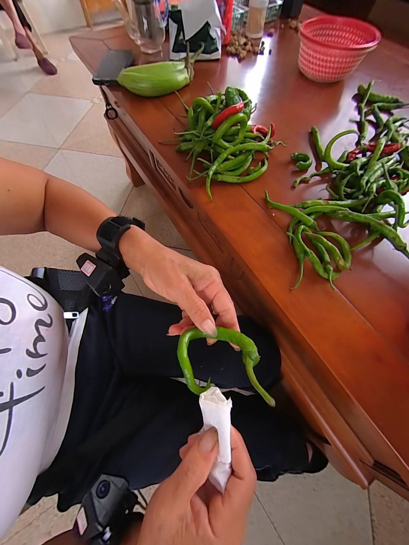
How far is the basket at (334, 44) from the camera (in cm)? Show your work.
Edge pixels: (299, 37), (381, 37)
Real size ≈ 21.3 cm
Apparent size = 381 - 299 = 82 px
Focal length ≈ 190 px
Distance from the camera = focal length * real size / apparent size = 190 * 21.3 / 82 = 49.4 cm
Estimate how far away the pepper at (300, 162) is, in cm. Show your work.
Edge pixels: (291, 160), (312, 160)
Real size ≈ 4.1 cm
Apparent size = 312 - 291 = 21 px
Distance from the camera = focal length * real size / apparent size = 190 * 4.1 / 21 = 37.1 cm
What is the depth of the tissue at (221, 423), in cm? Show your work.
Edge pixels: (210, 387), (224, 491)
Real size ≈ 8.6 cm
Apparent size = sqrt((224 - 210)^2 + (491 - 387)^2) = 105 px
Distance from the camera = focal length * real size / apparent size = 190 * 8.6 / 105 = 15.6 cm
